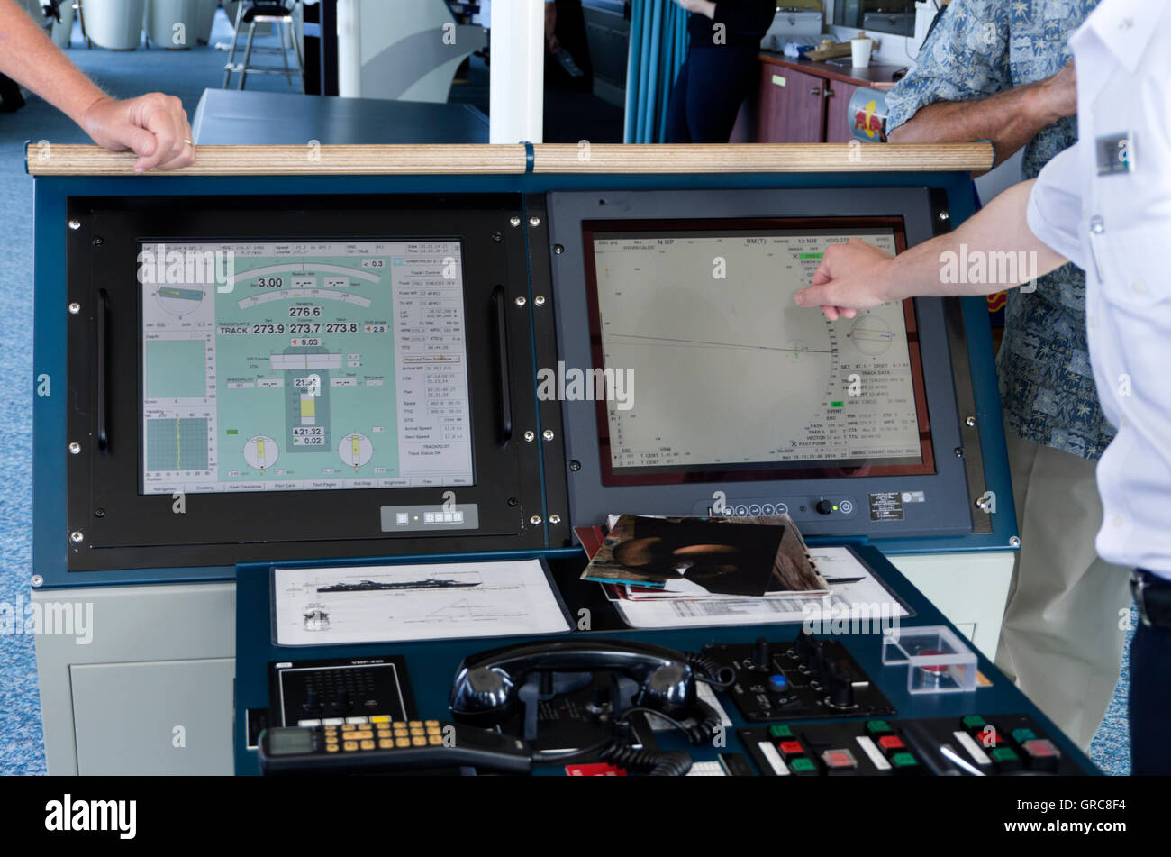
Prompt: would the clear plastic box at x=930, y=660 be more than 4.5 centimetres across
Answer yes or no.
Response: yes

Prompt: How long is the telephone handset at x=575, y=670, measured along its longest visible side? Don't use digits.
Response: twenty-five centimetres

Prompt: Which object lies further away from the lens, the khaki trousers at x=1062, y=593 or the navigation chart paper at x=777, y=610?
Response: the khaki trousers

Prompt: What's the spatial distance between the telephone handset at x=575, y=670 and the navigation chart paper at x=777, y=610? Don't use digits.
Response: twenty-nine centimetres

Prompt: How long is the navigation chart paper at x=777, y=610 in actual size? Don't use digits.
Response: twenty-eight centimetres

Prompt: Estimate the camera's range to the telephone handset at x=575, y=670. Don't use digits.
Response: one hundred sixty-four centimetres

